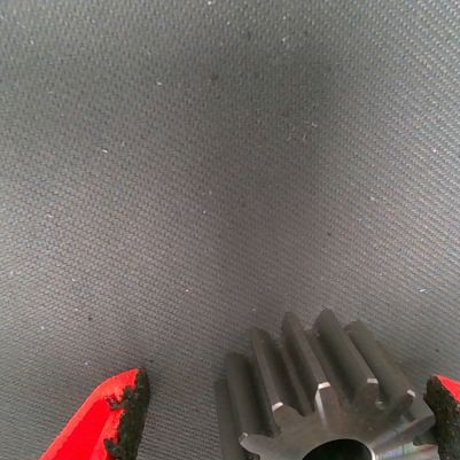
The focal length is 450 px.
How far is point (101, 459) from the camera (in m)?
0.07
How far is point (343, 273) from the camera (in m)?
0.10
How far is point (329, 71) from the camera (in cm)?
7.7
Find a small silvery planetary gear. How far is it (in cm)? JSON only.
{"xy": [324, 423], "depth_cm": 7.7}
